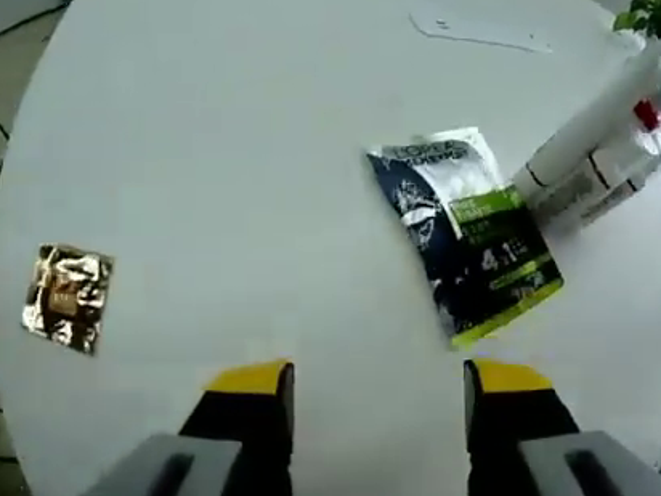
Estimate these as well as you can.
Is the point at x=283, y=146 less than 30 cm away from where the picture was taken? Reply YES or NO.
YES
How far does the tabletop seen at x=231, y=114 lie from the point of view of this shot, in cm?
23.3 cm
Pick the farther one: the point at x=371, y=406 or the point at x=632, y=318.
the point at x=632, y=318
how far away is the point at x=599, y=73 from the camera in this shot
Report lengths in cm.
43.1 cm
